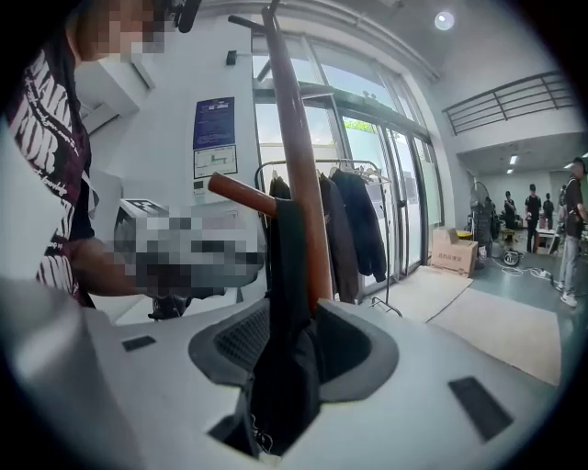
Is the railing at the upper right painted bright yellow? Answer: No, the railing is dark.
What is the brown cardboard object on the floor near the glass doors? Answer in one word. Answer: Box
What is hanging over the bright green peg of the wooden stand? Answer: The peg is brown, not green; a black cloth hangs there.
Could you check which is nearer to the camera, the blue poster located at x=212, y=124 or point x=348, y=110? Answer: The blue poster located at x=212, y=124 is the nearer one.
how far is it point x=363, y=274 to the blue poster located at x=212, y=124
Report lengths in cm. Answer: Estimated: 144.9 cm.
